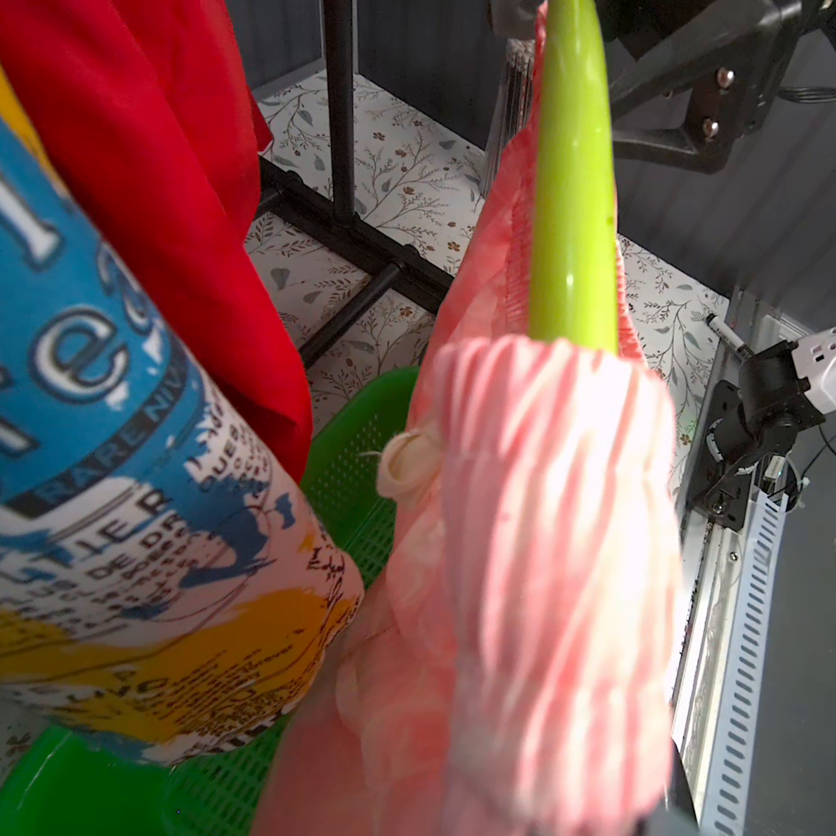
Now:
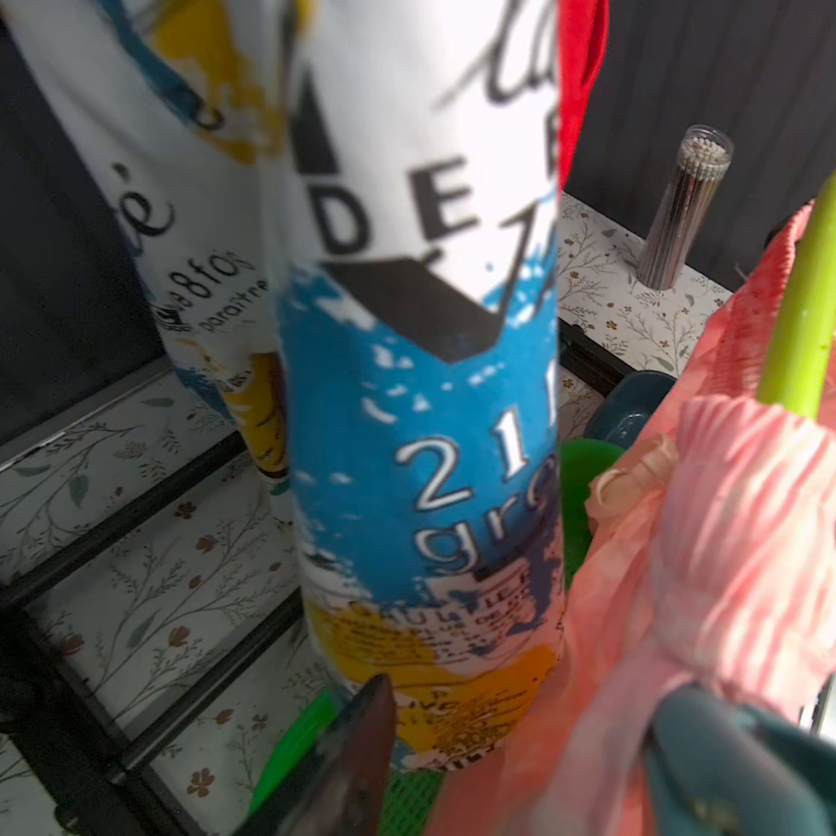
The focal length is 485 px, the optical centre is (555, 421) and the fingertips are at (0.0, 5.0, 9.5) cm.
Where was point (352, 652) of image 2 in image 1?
out of view
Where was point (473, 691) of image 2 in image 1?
[185, 662]
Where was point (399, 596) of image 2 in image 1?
out of view
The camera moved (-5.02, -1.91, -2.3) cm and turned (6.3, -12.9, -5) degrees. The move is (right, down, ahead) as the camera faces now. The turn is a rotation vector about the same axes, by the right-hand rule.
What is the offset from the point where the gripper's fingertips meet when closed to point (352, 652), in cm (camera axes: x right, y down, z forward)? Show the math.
Match in image 1: out of view, so can't triangulate
Estimated depth ≈ 14.3 cm
Right of the camera ≈ -6.0 cm
Down from the camera ≈ 6.4 cm
From the fingertips = (right, down, depth) - fingertips = (-6.0, 6.4, 14.3) - (0.0, 5.0, 9.5) = (-6.0, 1.4, 4.8) cm
Between the fingers? no
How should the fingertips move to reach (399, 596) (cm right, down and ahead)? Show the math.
Match in image 1: out of view, so can't triangulate
Estimated depth ≈ 11.8 cm
Right of the camera ≈ -3.8 cm
Down from the camera ≈ 4.0 cm
From the fingertips = (right, down, depth) - fingertips = (-3.8, 4.0, 11.8) - (0.0, 5.0, 9.5) = (-3.8, -1.0, 2.3) cm
Between the fingers? no
